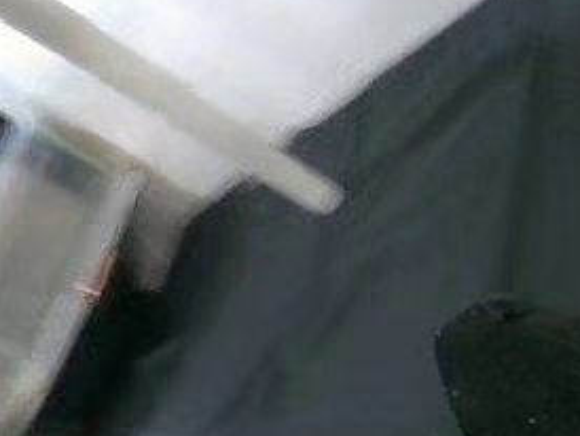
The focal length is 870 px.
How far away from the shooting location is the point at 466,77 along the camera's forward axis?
2.098 feet

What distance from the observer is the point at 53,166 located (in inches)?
36.60

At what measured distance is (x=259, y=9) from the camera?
0.726 metres

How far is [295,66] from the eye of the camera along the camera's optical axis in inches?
30.15

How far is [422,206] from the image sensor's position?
0.600 meters

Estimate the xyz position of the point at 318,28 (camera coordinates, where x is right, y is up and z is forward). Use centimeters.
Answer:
(2.2, 15.5, 72.7)

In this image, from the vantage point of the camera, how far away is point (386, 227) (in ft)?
2.065

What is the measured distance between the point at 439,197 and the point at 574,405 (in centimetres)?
51.6

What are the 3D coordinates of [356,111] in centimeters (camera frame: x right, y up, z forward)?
(5.6, 9.2, 77.2)

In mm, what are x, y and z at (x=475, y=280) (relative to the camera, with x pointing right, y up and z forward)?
(104, -36, 507)

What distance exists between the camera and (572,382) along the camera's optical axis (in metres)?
0.076

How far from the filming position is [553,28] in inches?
22.66

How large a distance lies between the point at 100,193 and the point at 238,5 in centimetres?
31.4

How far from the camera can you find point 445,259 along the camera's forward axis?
54.3cm
